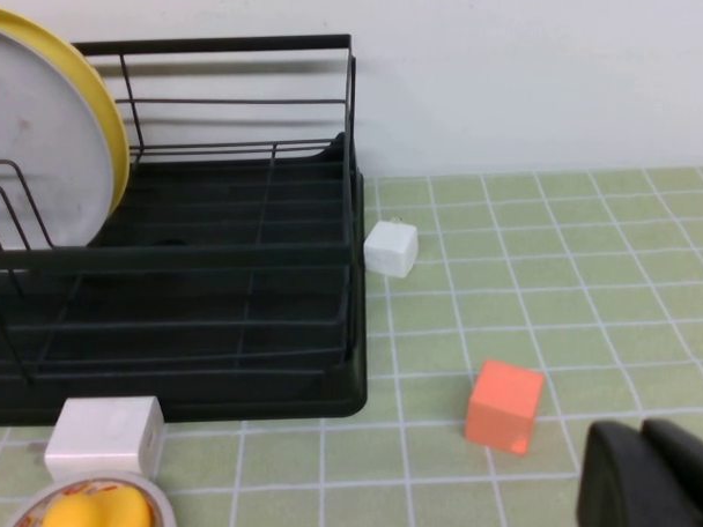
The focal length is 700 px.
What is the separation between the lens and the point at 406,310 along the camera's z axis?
51.7 cm

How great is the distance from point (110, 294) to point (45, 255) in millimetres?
136

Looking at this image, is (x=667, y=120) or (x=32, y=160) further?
(x=667, y=120)

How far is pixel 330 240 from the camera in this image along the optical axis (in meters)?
0.554

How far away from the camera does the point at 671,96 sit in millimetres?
642

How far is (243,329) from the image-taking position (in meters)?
0.461

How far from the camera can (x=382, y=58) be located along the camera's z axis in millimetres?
619

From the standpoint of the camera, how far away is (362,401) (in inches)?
17.61

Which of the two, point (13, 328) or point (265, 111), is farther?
point (265, 111)

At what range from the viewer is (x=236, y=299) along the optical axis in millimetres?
500

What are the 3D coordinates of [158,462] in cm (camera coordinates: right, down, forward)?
(-11.4, 11.9, 41.7)

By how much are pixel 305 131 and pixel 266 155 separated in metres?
0.044

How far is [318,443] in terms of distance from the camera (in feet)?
1.398

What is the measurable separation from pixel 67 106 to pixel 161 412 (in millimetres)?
229

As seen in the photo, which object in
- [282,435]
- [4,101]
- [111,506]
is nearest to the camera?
[111,506]

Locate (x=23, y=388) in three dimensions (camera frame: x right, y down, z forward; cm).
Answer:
(-20.2, 7.8, 43.5)

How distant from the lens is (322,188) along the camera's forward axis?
2.005 feet

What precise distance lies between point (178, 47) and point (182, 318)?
24.1cm

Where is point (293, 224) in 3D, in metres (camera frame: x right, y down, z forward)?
(-0.047, -0.031, 0.569)

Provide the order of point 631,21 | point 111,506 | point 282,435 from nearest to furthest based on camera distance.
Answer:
point 111,506, point 282,435, point 631,21

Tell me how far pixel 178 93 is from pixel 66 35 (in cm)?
10.0

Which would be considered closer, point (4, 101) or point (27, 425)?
point (27, 425)

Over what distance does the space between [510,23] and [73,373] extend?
0.440 m
